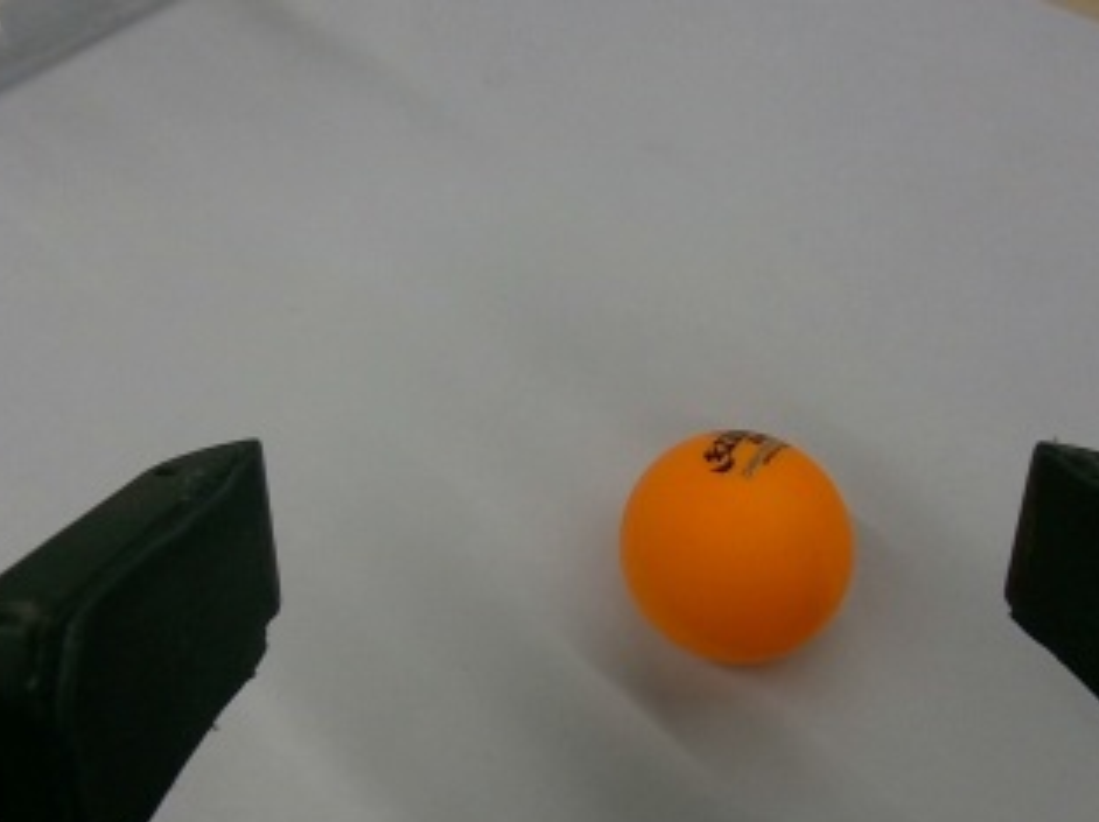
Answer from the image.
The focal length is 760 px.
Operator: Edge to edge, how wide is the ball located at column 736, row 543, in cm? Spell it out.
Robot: four centimetres
